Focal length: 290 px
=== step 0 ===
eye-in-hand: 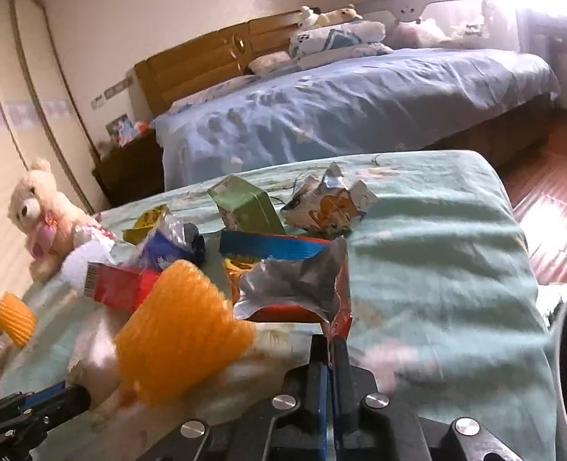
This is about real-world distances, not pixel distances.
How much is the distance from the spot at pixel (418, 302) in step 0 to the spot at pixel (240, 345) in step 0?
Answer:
It's about 10.6 centimeters.
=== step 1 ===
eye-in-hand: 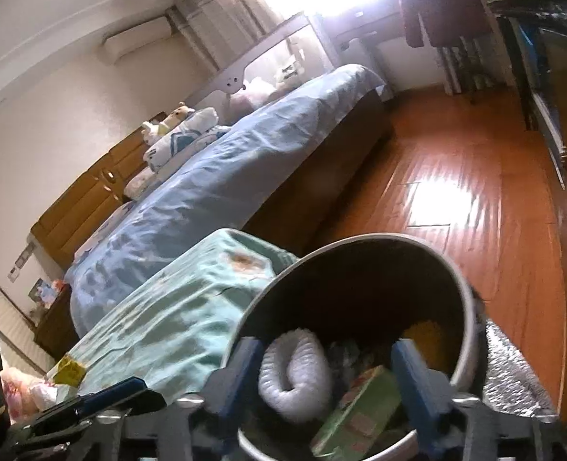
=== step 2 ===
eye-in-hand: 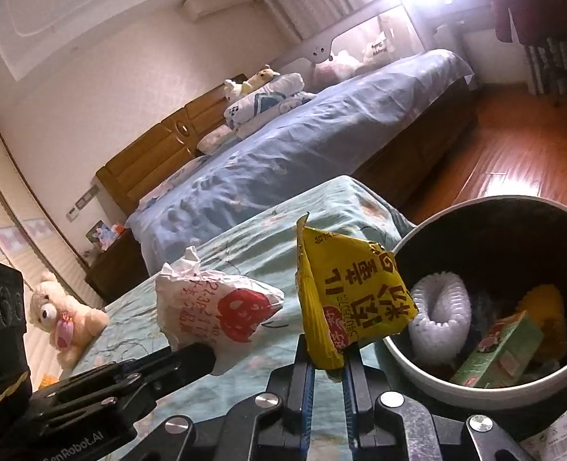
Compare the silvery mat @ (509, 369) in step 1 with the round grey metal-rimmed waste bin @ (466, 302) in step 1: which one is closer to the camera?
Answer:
The round grey metal-rimmed waste bin, by the look of it.
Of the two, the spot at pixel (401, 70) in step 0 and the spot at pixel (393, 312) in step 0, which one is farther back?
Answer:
I think the spot at pixel (401, 70) in step 0.
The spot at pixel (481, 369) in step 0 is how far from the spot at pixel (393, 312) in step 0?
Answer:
Estimated: 6.3 centimeters.
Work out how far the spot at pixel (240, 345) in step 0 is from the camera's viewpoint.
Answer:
The camera is 15.5 centimeters from the spot at pixel (240, 345) in step 0.
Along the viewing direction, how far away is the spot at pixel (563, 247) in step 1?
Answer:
I'd say 38.2 centimeters.
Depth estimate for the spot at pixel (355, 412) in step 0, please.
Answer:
I'd estimate 6.4 centimeters.
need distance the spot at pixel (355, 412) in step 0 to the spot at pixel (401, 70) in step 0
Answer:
Somewhere around 79.6 centimeters.
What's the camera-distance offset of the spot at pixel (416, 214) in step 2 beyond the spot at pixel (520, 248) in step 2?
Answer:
About 87.8 centimeters.
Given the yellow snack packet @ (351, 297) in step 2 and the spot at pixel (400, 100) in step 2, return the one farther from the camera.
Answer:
Probably the spot at pixel (400, 100) in step 2.
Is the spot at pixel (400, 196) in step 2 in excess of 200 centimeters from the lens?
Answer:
No
